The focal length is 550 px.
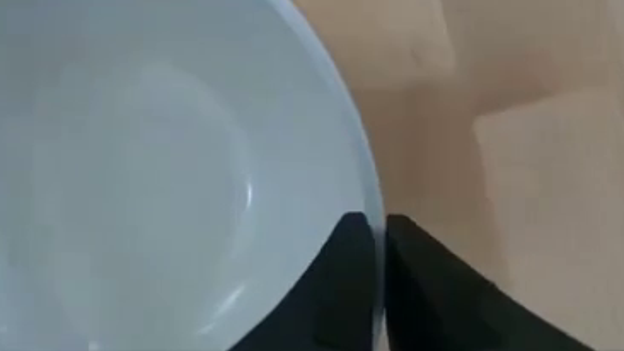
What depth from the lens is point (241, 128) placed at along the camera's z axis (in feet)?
0.454

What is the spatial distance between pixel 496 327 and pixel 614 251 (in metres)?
0.128

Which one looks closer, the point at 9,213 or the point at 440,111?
the point at 9,213

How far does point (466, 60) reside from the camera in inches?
6.59

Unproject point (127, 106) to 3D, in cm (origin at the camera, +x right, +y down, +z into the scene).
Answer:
(-4.8, -1.8, 14.3)

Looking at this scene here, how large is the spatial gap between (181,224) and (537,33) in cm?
11.9

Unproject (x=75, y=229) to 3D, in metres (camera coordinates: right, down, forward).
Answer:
(-0.063, 0.014, 0.151)

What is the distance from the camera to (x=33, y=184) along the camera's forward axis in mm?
149

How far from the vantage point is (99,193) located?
0.149 m

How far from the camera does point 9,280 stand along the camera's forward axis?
15.0 centimetres

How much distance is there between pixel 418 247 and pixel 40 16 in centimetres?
10.2

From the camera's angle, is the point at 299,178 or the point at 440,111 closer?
the point at 299,178

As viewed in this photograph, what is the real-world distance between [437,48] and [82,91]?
103 mm

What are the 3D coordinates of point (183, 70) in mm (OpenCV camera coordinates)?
(-32, -26, 136)

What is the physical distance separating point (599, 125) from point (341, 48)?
0.083m

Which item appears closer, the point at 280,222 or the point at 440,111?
the point at 280,222

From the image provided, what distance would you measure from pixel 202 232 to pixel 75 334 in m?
0.043

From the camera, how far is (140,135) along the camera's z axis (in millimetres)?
145

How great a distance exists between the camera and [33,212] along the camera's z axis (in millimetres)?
150

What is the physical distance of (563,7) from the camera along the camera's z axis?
0.529 feet

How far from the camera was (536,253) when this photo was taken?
0.172m
